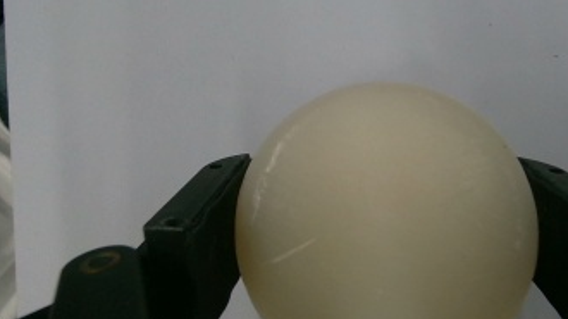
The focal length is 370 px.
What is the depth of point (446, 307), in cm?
6.9
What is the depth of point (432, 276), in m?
0.070
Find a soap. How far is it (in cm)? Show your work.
Position in the image: (386, 219)
Endpoints: (236, 219), (536, 219)
Span in the image = 536 - 236 = 300 px
True span: about 5.3 cm
Depth = focal length * true span / span in the image = 370 * 5.3 / 300 = 6.5 cm
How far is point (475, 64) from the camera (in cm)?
11.3
